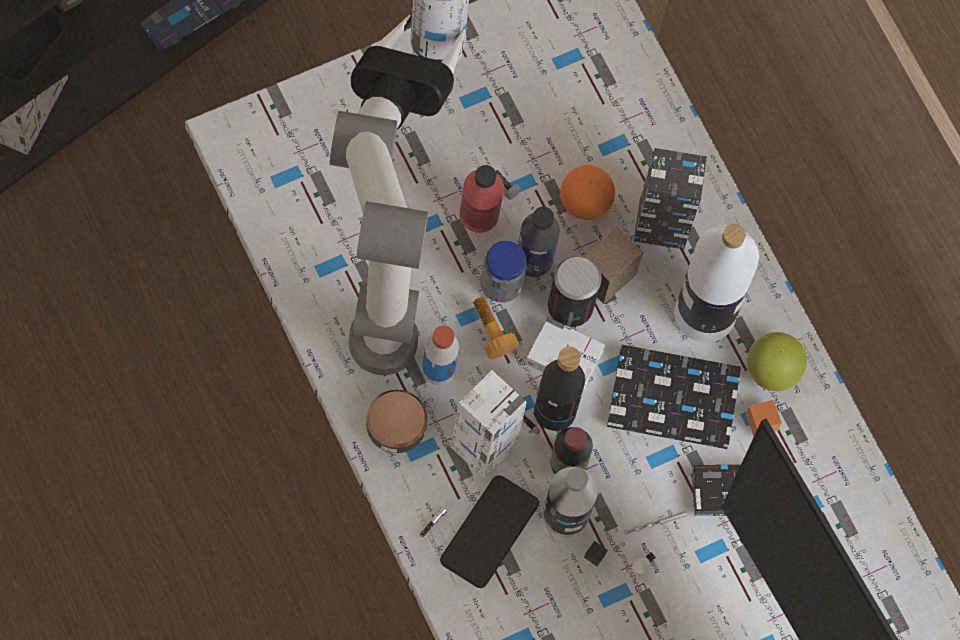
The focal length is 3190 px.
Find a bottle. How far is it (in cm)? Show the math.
Location: (481, 199)
Opposite edges: (462, 195), (501, 202)
Size in the image = sqrt((501 - 462)^2 + (202 - 195)^2) = 40 px
Real size ≈ 5.5 cm
Depth = focal length * real size / size in the image = 3190 * 5.5 / 40 = 438.6 cm
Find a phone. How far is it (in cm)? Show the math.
Location: (489, 531)
Opposite edges: (459, 576), (519, 487)
Size in the image = sqrt((519 - 459)^2 + (576 - 487)^2) = 107 px
Real size ≈ 15.3 cm
Depth = focal length * real size / size in the image = 3190 * 15.3 / 107 = 456.1 cm
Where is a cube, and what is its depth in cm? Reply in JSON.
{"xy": [762, 413], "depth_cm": 447.7}
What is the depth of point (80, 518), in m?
5.288
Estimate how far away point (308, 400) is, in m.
5.383
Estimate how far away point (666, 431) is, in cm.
447.4
